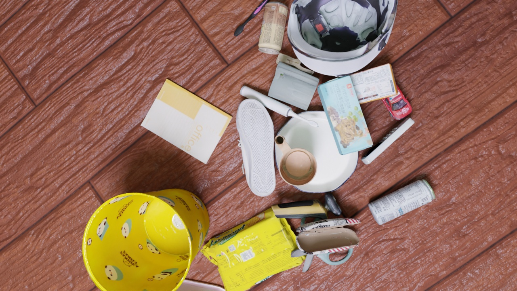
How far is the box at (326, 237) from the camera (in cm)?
87.3
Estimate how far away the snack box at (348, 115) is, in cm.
86.7
